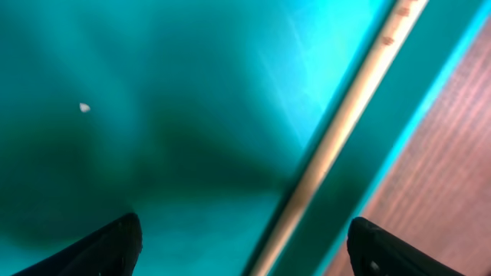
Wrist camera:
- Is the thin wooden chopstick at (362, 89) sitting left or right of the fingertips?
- Right.
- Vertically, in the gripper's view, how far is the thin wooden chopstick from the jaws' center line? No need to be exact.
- 2in up.
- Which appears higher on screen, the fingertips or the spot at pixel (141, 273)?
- The fingertips.
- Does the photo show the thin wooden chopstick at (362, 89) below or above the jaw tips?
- Above.
